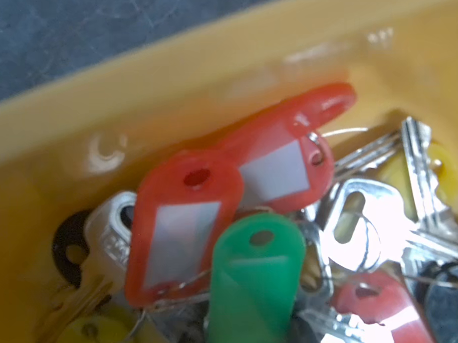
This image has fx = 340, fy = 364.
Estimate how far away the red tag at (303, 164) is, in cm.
8.5
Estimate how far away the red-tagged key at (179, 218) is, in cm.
8.3
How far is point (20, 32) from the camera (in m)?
0.099
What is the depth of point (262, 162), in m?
0.083
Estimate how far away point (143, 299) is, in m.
0.086
